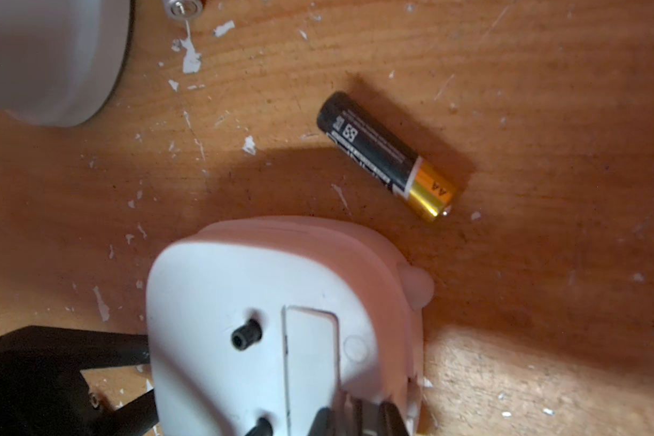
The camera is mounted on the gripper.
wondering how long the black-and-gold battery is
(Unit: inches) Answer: Roughly 1.9 inches at its longest.
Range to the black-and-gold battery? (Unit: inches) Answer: Roughly 4.3 inches from the viewpoint.
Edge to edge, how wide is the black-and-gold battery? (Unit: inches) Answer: Close to 0.5 inches.
